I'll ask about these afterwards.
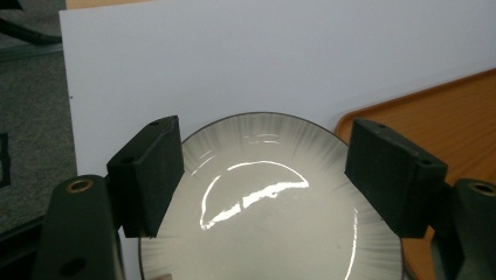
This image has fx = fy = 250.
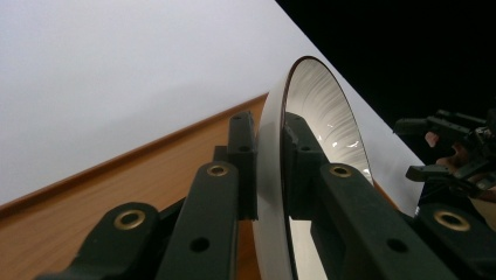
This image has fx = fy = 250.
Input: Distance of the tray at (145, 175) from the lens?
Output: around 21.3 cm
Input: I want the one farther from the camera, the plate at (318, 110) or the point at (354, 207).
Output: the plate at (318, 110)
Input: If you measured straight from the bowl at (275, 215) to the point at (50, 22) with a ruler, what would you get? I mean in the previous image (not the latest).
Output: around 140.8 cm
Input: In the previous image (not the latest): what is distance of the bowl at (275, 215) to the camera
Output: around 20.2 cm
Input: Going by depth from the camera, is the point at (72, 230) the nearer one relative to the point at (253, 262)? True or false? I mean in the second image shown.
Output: true
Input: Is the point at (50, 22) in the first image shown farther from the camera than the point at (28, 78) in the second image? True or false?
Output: true
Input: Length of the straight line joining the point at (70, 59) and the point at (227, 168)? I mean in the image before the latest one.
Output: around 19.8 cm
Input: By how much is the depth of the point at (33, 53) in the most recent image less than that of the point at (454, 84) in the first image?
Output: 7.7 cm
